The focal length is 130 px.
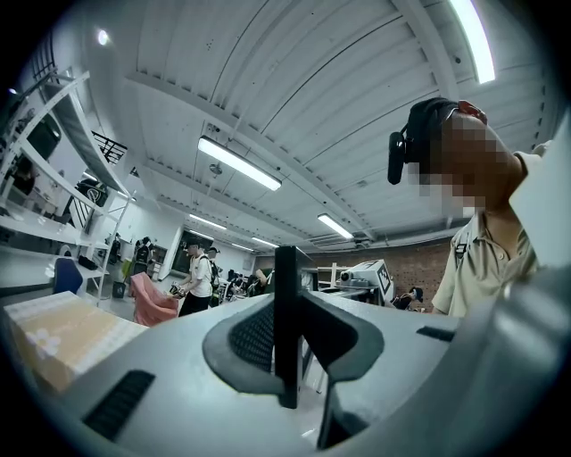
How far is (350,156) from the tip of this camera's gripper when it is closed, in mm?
2033

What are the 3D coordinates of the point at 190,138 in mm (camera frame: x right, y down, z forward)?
(-1577, -1456, 1711)

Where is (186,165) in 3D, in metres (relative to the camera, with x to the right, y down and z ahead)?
(-2.104, -1.293, 2.309)

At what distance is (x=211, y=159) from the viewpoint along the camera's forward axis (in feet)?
6.936

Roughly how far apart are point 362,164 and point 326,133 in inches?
27.88

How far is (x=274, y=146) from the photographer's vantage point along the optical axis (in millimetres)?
1691

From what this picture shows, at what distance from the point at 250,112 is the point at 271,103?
11.49 inches

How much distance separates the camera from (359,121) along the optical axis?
1.187 meters

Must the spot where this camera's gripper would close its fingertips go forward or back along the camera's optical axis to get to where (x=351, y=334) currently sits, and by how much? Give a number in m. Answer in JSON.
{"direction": "back", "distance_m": 0.054}

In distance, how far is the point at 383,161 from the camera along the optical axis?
5.022ft

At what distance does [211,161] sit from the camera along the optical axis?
215.5 centimetres

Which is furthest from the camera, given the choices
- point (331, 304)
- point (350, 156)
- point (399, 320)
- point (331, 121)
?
point (350, 156)

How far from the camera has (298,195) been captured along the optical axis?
2.571 meters

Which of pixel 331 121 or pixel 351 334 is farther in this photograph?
pixel 331 121

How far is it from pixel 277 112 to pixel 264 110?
0.523ft

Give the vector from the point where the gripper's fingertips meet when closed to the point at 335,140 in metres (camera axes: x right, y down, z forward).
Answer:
(0.607, -1.150, 1.376)

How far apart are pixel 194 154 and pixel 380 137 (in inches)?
116.23

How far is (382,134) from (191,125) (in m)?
2.597

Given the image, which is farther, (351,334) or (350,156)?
(350,156)

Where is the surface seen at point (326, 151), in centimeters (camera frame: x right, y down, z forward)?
(53.9, -103.3, 165.9)

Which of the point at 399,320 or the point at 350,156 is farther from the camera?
the point at 350,156

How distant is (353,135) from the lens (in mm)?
1355

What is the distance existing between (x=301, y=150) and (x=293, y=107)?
589 mm

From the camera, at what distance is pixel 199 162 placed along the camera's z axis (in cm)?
219.5

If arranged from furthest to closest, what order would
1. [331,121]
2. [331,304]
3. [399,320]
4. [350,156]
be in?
[350,156]
[331,121]
[331,304]
[399,320]

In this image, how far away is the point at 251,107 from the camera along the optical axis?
1259 mm
